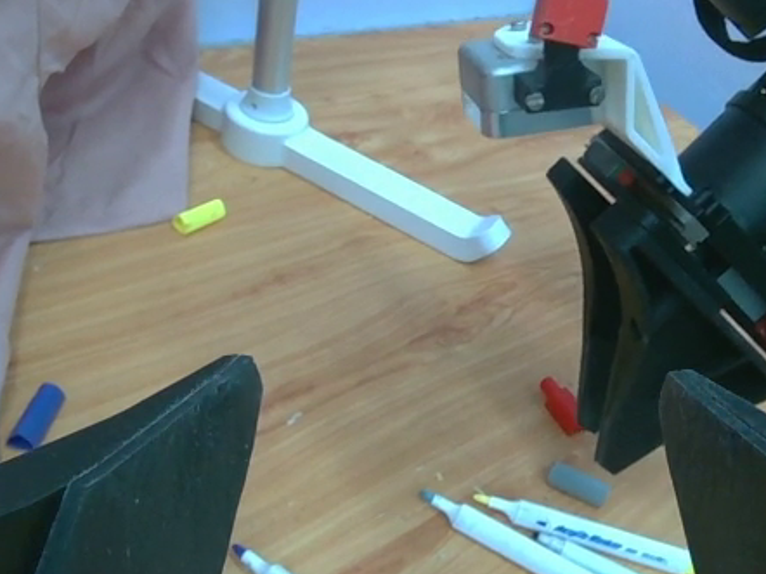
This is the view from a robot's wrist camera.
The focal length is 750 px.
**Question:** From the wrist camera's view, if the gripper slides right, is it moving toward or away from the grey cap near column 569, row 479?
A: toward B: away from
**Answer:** A

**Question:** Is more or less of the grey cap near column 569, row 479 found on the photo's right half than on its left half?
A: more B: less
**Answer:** A

